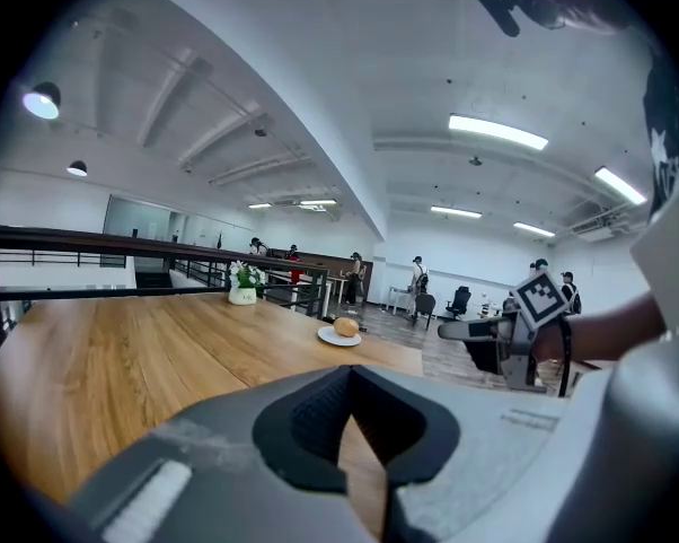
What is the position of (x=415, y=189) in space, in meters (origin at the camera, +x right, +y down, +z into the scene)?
(1.953, -2.154, 3.944)

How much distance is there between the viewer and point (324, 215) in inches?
223.92

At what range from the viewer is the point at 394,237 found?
4.982 metres

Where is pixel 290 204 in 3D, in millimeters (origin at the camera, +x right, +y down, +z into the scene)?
(-1604, -2179, 5270)

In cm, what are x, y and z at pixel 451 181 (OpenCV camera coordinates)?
(250.3, -206.3, 315.4)

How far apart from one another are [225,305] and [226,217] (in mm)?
6544

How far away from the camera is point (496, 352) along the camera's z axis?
17.3cm

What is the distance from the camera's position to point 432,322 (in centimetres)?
405.6

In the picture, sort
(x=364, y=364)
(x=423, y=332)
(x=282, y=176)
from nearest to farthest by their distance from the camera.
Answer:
1. (x=364, y=364)
2. (x=423, y=332)
3. (x=282, y=176)

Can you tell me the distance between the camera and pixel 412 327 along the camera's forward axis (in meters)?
3.399

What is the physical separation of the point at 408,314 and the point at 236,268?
4.452m

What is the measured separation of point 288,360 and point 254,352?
0.288 feet

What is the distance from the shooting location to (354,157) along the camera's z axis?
219.2cm

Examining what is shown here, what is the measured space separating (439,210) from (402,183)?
44.79 inches

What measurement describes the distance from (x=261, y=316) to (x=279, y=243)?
5.499 m

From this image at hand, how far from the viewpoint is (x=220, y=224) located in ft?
17.937

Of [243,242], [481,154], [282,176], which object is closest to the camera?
[481,154]

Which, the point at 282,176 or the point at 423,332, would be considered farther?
the point at 282,176

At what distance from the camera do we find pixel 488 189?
9.476 ft

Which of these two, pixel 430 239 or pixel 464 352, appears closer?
pixel 464 352

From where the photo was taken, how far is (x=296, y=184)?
4893 millimetres

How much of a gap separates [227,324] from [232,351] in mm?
172
